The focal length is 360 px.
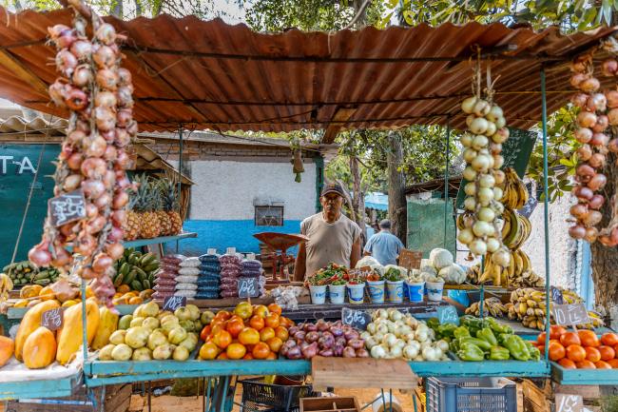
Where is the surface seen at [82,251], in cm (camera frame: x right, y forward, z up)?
(-106, 168, -21)

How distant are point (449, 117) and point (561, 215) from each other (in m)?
6.37

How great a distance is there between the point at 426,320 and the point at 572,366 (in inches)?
46.4

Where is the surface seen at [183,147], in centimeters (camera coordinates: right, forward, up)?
(-356, 1022, 165)

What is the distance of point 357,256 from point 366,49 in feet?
11.2

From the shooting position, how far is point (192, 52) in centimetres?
249

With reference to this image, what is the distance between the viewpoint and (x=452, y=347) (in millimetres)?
2820

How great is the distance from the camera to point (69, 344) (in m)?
2.75

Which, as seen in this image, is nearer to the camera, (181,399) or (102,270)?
(102,270)

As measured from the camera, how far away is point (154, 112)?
4242mm

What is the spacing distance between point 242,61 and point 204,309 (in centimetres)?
221

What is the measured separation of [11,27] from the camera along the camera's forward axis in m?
2.10

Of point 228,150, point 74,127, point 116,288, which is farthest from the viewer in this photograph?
point 228,150

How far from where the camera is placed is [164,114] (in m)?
4.32

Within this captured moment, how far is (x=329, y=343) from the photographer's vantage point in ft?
8.82

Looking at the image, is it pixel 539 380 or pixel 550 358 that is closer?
pixel 550 358

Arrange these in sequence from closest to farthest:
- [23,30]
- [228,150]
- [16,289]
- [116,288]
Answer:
[23,30], [116,288], [16,289], [228,150]

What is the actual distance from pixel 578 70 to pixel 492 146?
0.73 metres

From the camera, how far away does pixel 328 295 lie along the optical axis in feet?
11.9

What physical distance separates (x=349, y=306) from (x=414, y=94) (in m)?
2.19

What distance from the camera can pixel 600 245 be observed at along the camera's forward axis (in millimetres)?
3758

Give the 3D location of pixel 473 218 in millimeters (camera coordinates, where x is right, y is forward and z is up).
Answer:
(1097, 2398, -83)

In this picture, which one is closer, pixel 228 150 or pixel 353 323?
pixel 353 323
